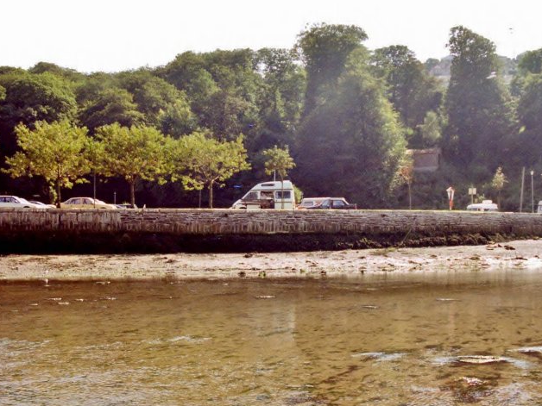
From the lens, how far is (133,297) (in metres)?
18.7

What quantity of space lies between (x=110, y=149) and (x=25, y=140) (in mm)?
5460

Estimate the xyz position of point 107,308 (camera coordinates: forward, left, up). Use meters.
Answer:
(16.81, 4.36, -2.81)

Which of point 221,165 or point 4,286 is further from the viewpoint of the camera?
point 221,165

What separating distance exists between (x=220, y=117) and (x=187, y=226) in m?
39.5

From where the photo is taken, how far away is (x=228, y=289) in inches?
819

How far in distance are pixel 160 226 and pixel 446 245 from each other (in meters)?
15.4

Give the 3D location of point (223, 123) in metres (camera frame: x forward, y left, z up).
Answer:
(68.07, 5.15, 8.54)

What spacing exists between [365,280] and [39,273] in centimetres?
1252

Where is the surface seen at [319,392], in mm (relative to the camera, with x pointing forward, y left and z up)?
(9146, -709, -2761)

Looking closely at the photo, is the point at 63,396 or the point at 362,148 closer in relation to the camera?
the point at 63,396

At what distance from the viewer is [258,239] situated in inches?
1212

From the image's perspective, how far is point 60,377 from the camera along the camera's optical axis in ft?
33.0

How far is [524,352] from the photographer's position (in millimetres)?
11667

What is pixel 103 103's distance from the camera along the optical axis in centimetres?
6659

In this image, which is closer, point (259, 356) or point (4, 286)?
point (259, 356)

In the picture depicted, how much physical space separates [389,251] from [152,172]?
21.4 m

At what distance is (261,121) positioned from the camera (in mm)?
69522

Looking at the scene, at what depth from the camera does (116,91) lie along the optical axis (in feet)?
224

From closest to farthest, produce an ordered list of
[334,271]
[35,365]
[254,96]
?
[35,365] < [334,271] < [254,96]

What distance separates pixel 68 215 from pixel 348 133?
134ft

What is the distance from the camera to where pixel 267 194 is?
48.2 meters

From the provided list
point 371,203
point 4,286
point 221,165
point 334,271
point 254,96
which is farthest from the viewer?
point 254,96
